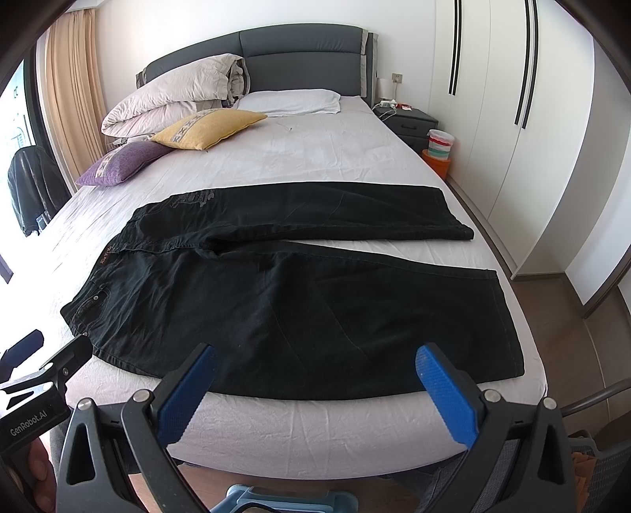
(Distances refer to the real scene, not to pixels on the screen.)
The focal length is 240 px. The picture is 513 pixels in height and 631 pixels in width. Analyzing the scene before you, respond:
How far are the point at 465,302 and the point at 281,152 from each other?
61.9 centimetres

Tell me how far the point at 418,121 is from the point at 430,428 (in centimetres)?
213.6

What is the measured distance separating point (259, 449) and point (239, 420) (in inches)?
1.22

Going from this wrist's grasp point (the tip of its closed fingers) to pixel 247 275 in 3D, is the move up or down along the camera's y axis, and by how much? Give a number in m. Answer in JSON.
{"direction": "up", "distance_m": 0.035}

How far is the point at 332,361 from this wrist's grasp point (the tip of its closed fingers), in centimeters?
9.7

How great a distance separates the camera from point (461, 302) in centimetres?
25.0

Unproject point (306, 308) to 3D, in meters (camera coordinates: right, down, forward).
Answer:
(-0.006, 0.036, 0.255)

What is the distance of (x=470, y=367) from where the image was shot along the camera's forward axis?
0.192 metres

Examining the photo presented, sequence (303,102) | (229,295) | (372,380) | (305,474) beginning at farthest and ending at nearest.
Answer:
(303,102), (229,295), (372,380), (305,474)

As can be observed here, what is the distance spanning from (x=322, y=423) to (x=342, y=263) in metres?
0.187

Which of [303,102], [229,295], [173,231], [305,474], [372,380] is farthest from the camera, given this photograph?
[303,102]

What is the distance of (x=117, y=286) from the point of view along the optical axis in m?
0.285

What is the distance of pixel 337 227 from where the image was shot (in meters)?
0.323

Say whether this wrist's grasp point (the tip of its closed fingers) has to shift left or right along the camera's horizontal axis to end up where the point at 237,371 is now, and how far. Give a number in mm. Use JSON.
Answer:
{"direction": "left", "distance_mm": 71}

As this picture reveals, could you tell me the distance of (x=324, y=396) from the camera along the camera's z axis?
7.50 inches

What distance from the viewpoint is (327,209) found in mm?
371

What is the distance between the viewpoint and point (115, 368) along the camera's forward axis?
7.89 inches

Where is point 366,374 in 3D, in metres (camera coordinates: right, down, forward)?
(0.050, 0.091, 0.203)

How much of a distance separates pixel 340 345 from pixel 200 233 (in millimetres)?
277

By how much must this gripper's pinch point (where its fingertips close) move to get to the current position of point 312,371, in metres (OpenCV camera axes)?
(0.000, 0.051, 0.077)

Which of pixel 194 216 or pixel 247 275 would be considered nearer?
pixel 247 275

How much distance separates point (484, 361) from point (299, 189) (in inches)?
15.08

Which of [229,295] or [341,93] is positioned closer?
[229,295]

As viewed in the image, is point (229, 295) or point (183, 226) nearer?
point (229, 295)

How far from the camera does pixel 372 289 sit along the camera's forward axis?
0.270 m

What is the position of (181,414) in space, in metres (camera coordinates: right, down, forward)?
(-0.047, 0.050, 0.066)

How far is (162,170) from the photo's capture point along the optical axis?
2.113 feet
